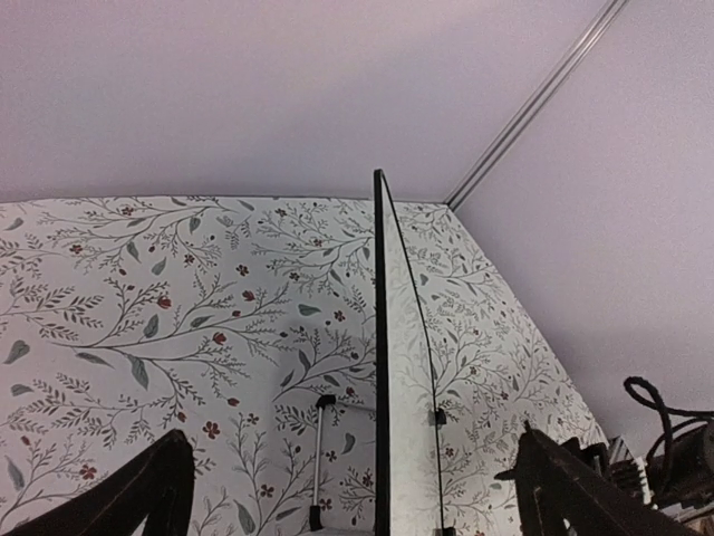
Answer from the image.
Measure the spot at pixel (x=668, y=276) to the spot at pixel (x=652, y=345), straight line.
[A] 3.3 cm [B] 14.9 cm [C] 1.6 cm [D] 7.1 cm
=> [B] 14.9 cm
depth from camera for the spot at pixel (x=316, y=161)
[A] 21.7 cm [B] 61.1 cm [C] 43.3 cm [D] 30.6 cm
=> [B] 61.1 cm
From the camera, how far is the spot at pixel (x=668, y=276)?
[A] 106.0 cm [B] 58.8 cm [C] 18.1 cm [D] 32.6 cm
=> [B] 58.8 cm
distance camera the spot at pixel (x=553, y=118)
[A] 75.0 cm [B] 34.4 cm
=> [A] 75.0 cm
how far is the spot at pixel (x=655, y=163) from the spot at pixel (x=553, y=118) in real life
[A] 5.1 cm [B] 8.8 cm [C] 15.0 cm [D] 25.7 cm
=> [D] 25.7 cm
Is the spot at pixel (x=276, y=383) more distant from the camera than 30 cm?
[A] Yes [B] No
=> [A] Yes
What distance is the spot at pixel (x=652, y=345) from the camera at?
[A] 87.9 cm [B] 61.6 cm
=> [B] 61.6 cm
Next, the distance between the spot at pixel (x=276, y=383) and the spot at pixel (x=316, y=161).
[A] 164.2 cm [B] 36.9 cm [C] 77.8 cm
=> [B] 36.9 cm
